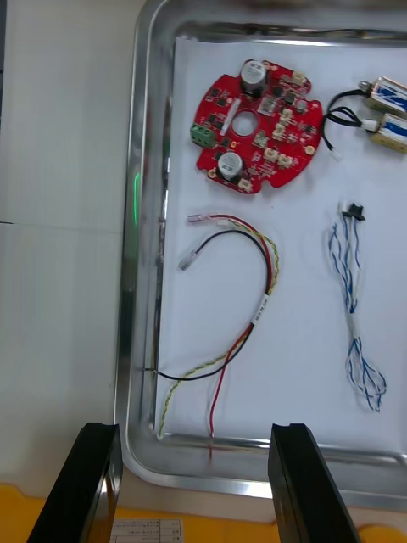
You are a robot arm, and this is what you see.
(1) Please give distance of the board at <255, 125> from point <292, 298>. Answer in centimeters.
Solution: 12.8 centimeters
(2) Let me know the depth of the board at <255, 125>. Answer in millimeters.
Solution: 238 millimeters
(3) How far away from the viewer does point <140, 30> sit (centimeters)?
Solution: 21.5 centimeters
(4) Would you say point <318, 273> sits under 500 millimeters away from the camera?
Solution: yes
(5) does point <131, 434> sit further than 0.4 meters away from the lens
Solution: no
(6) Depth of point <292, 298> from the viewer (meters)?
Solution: 0.250 meters
